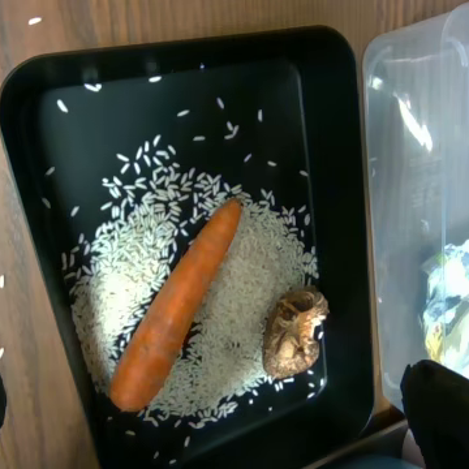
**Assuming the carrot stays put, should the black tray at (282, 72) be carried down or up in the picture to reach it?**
Down.

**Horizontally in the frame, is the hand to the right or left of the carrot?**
Right.

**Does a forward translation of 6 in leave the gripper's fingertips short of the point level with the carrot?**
No.

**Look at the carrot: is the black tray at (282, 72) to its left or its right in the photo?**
Right.

